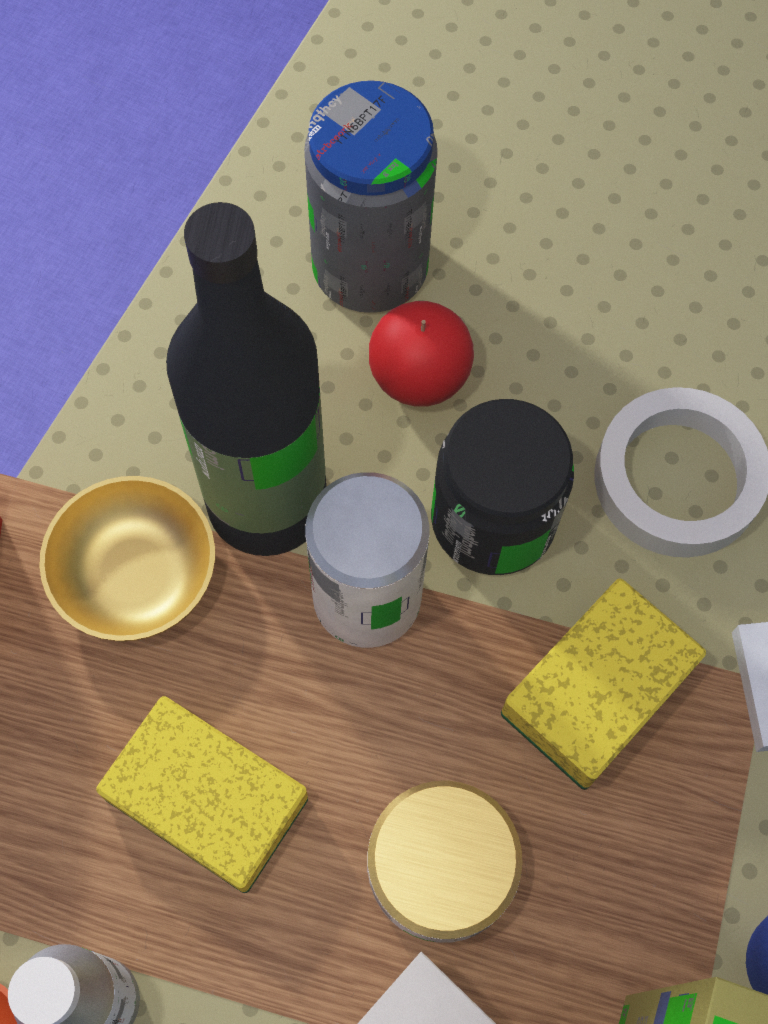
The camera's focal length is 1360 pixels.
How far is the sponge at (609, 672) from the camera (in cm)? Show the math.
Actual size: about 10.7 cm
Edge pixels: (540, 751), (662, 613)
Size in pixels = sqrt((662 - 540)^2 + (751 - 613)^2) = 184 px
Depth = focal length * actual size / size in pixels = 1360 * 10.7 / 184 = 79.1 cm
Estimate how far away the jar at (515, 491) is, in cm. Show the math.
Actual size: about 7.6 cm
Edge pixels: (437, 465), (564, 508)
Size in pixels = sqrt((564 - 437)^2 + (508 - 465)^2) = 134 px
Depth = focal length * actual size / size in pixels = 1360 * 7.6 / 134 = 77.1 cm
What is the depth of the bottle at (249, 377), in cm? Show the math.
Actual size: about 7.4 cm
Edge pixels: (174, 399), (317, 358)
Size in pixels = sqrt((317 - 174)^2 + (399 - 358)^2) = 149 px
Depth = focal length * actual size / size in pixels = 1360 * 7.4 / 149 = 67.5 cm
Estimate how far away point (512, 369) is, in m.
0.894
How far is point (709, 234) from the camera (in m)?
0.934
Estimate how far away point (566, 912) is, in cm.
76.8
